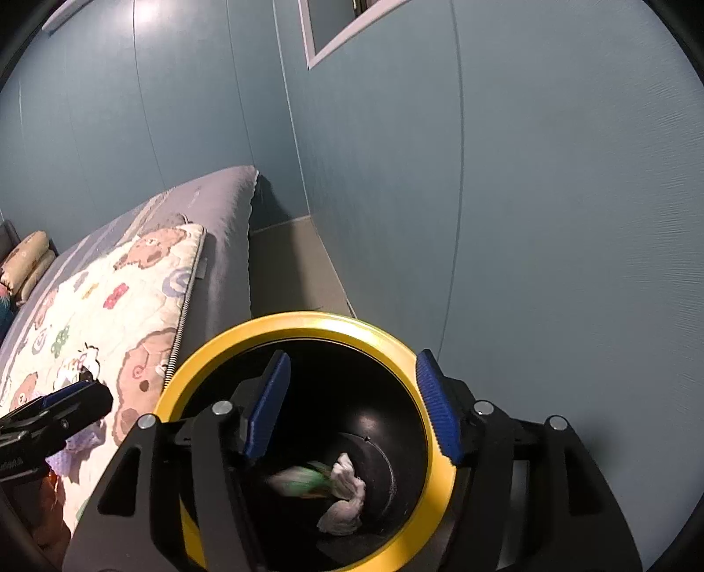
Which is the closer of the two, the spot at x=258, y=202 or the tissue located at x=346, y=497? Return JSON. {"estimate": "tissue located at x=346, y=497"}
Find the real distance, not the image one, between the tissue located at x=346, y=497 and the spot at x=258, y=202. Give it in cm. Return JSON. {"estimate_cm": 164}
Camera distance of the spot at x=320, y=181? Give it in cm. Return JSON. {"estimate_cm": 97}
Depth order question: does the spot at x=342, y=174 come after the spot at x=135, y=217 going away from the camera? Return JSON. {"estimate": false}
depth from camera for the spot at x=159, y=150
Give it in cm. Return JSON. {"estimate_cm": 116}
